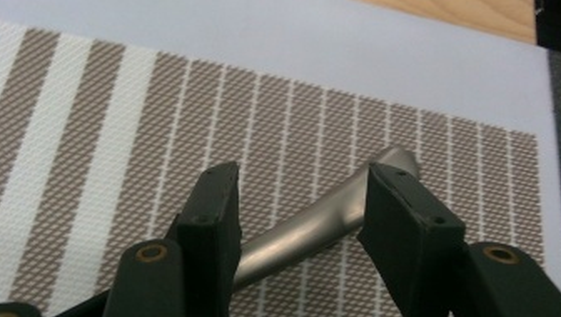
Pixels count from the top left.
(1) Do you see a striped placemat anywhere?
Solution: yes
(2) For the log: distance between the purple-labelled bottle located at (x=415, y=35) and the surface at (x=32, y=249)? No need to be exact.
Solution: can't see any purple-labelled bottle
